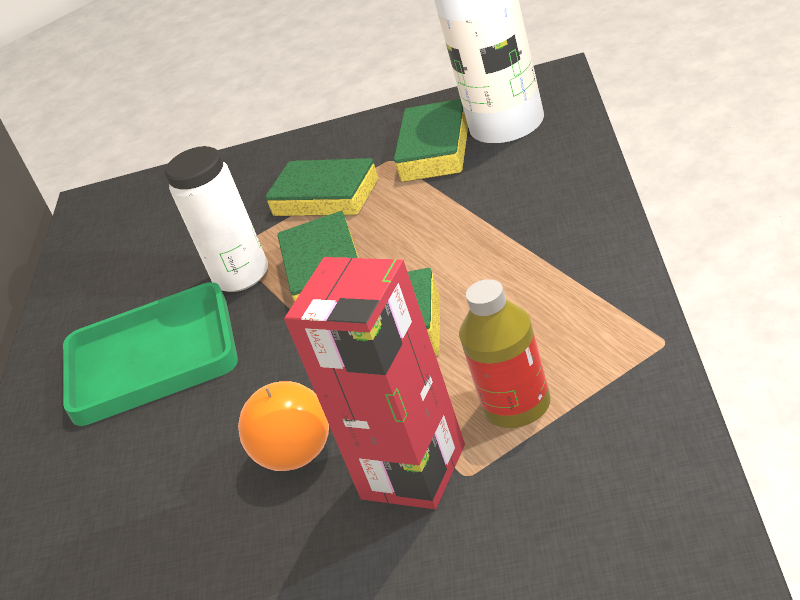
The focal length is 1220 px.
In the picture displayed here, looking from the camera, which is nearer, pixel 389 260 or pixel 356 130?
pixel 389 260

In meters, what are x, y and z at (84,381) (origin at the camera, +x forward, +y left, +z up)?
(1.237, 0.319, -0.083)

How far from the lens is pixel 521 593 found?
0.896m

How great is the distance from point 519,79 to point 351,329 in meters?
0.564

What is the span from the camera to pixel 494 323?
974 millimetres

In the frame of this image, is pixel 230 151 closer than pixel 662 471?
No

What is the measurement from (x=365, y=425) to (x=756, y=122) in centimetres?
165.1

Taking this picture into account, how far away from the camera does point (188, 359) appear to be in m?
1.219

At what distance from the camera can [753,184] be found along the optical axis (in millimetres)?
2214

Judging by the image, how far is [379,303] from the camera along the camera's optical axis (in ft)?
2.877

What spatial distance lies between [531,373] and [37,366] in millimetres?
565

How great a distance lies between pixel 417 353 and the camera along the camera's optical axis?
937mm

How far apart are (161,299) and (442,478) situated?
0.436 metres

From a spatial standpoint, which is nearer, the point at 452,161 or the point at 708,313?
the point at 452,161

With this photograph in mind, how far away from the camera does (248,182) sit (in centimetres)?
146.5

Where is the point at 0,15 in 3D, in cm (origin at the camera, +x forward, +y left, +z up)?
(369.9, 120.9, 86.1)

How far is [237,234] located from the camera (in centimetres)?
125.1
